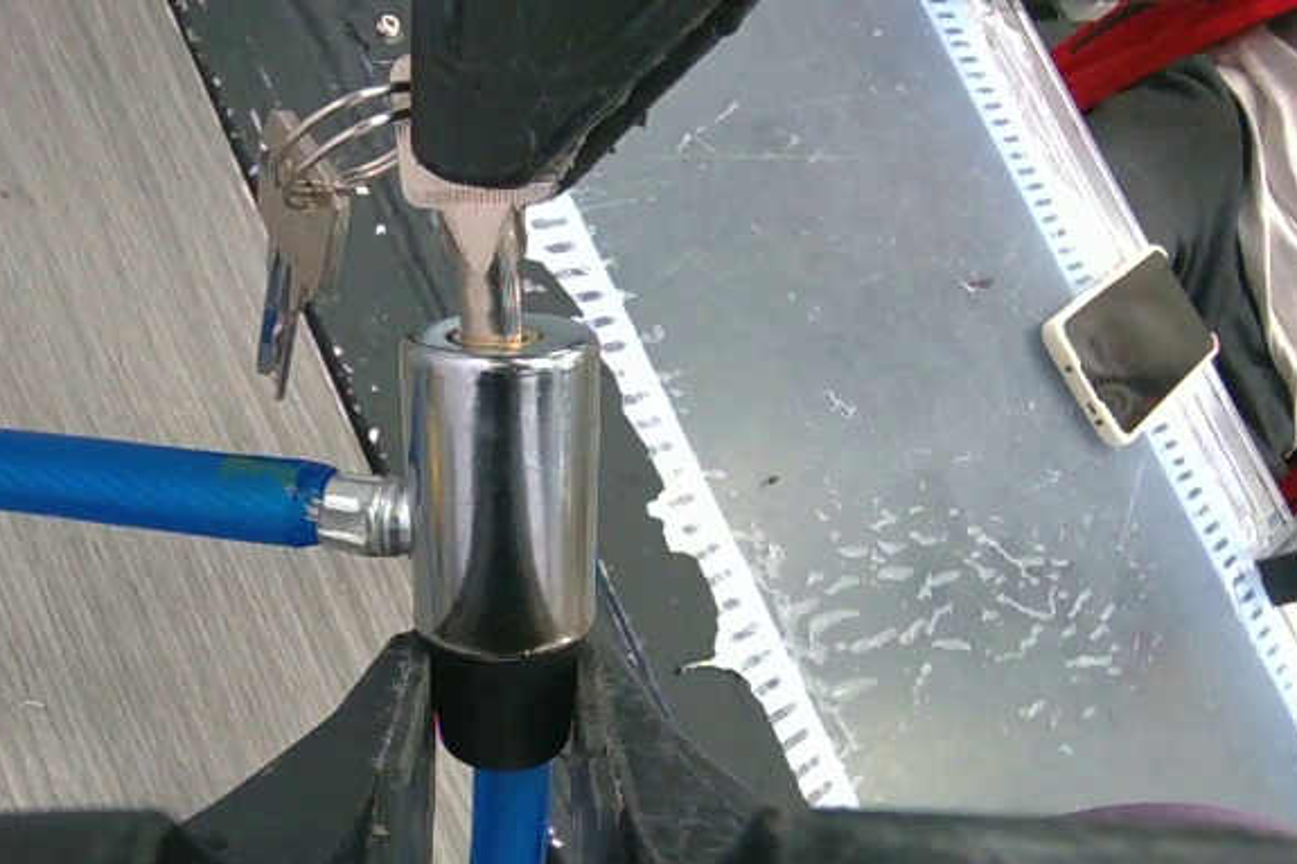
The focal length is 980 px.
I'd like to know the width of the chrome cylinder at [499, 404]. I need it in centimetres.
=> 2.3 centimetres
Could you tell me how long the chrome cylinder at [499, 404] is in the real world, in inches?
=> 1.5 inches
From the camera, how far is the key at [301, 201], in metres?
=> 0.112 metres
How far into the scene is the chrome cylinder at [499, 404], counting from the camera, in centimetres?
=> 11.2 centimetres
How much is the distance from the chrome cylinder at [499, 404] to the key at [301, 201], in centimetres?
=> 3.3 centimetres
